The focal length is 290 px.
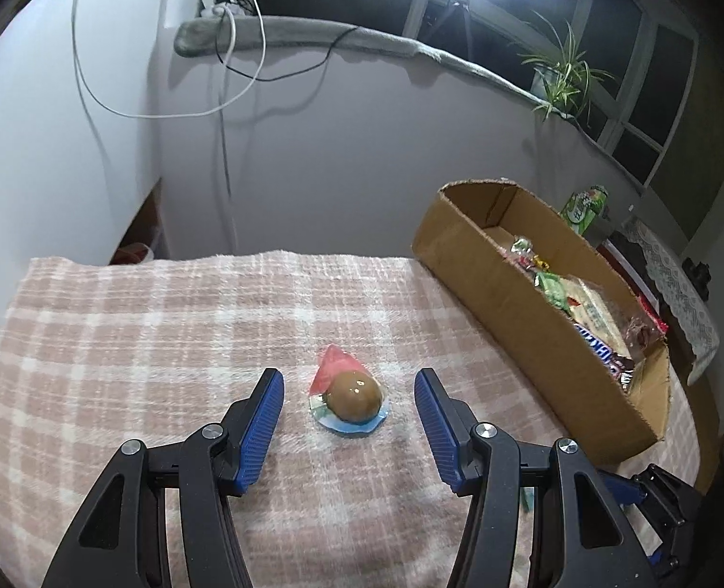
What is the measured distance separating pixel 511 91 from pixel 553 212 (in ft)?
1.37

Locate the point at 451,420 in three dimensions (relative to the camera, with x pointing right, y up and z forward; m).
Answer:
(0.029, -0.040, 0.084)

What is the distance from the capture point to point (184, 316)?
149 millimetres

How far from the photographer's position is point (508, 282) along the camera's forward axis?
0.17 metres

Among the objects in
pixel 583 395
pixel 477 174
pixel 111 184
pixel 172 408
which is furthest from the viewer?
pixel 477 174

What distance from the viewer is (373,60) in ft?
1.30

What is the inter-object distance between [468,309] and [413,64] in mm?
476

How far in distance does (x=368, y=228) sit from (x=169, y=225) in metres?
0.48

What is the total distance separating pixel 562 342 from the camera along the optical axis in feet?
0.48

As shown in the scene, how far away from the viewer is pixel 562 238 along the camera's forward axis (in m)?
0.26

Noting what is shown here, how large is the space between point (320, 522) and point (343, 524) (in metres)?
0.01

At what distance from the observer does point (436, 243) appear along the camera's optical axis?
214 mm

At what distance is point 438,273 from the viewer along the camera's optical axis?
0.22m

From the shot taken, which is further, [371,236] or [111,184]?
[371,236]

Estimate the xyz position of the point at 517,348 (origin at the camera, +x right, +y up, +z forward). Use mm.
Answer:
(110, -38, 182)

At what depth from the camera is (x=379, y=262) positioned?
0.744ft

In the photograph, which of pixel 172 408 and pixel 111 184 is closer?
pixel 172 408

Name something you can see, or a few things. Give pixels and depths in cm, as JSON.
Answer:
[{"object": "green drink carton", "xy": [585, 206], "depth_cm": 67.0}, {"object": "pink checked cloth", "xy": [165, 325], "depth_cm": 14.2}, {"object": "cardboard box", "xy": [488, 278], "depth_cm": 18.2}]
